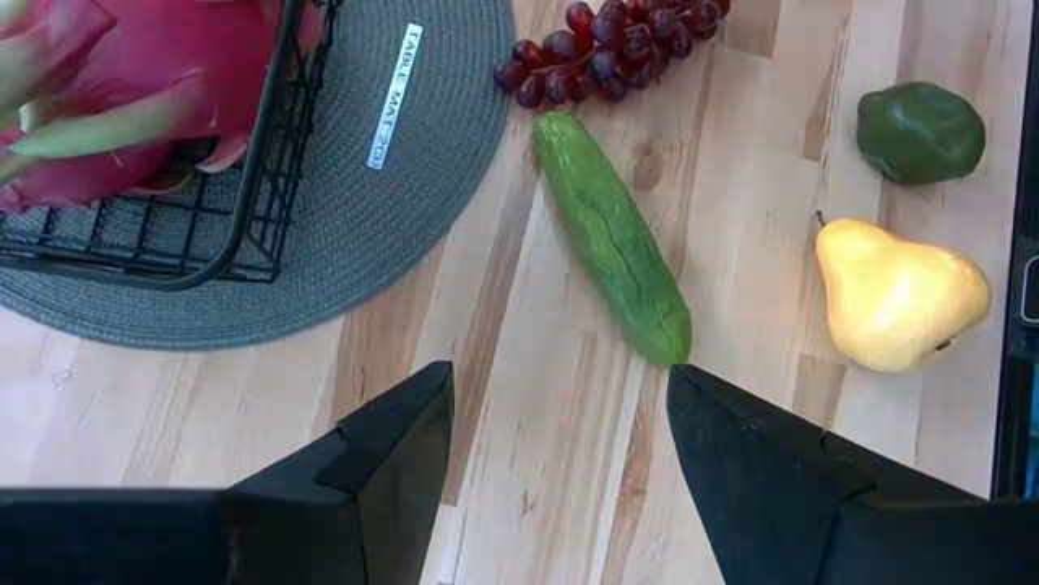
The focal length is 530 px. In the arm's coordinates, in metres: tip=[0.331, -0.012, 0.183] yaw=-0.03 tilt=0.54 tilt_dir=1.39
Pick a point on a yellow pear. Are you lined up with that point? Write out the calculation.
Yellow pear: at (906, 291)
Where the gripper would land: (513, 392)
Error right in the image ≈ 0.196 m
Error up in the image ≈ 0.049 m
Image right, in the arm's axes = (cos(yaw), sin(yaw)) = (cos(-0.03), sin(-0.03)) = (1.000, -0.030)
Image up, in the arm's axes = (-sin(yaw), cos(yaw)) = (0.030, 1.000)
Move = error right × image right + error up × image up = 0.196 × (1.000, -0.030) + 0.049 × (0.030, 1.000) = (0.197, 0.043) m
Goal = tip + move = (0.331, -0.012) + (0.197, 0.043) = (0.528, 0.031) m
Distance to move = √(0.197² + 0.043²) = 0.202 m
Lined up (within 0.02 m)? 0.202 ≥ 0.02, so no
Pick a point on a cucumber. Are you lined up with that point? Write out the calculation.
Cucumber: at (604, 225)
Where the gripper would land: (513, 392)
Error right in the image ≈ 0.047 m
Error up in the image ≈ 0.088 m
Image right, in the arm's axes = (cos(yaw), sin(yaw)) = (cos(-0.03), sin(-0.03)) = (1.000, -0.030)
Image up, in the arm's axes = (-sin(yaw), cos(yaw)) = (0.030, 1.000)
Move = error right × image right + error up × image up = 0.047 × (1.000, -0.030) + 0.088 × (0.030, 1.000) = (0.050, 0.087) m
Goal = tip + move = (0.331, -0.012) + (0.050, 0.087) = (0.381, 0.075) m
Distance to move = √(0.050² + 0.087²) = 0.100 m
Lined up (within 0.02 m)? 0.100 ≥ 0.02, so no
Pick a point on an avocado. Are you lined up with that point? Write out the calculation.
Avocado: at (921, 124)
Where the gripper would land: (513, 392)
Error right in the image ≈ 0.235 m
Error up in the image ≈ 0.150 m
Image right, in the arm's axes = (cos(yaw), sin(yaw)) = (cos(-0.03), sin(-0.03)) = (1.000, -0.030)
Image up, in the arm's axes = (-sin(yaw), cos(yaw)) = (0.030, 1.000)
Move = error right × image right + error up × image up = 0.235 × (1.000, -0.030) + 0.150 × (0.030, 1.000) = (0.239, 0.143) m
Goal = tip + move = (0.331, -0.012) + (0.239, 0.143) = (0.570, 0.131) m
Distance to move = √(0.239² + 0.143²) = 0.279 m
Lined up (within 0.02 m)? 0.279 ≥ 0.02, so no
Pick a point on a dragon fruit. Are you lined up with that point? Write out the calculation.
Dragon fruit: at (135, 73)
Where the gripper would land: (513, 392)
Error right in the image ≈ -0.139 m
Error up in the image ≈ 0.110 m
Image right, in the arm's axes = (cos(yaw), sin(yaw)) = (cos(-0.03), sin(-0.03)) = (1.000, -0.030)
Image up, in the arm's axes = (-sin(yaw), cos(yaw)) = (0.030, 1.000)
Move = error right × image right + error up × image up = -0.139 × (1.000, -0.030) + 0.110 × (0.030, 1.000) = (-0.136, 0.114) m
Goal = tip + move = (0.331, -0.012) + (-0.136, 0.114) = (0.195, 0.102) m
Distance to move = √((-0.136)² + 0.114²) = 0.177 m
Lined up (within 0.02 m)? 0.177 ≥ 0.02, so no
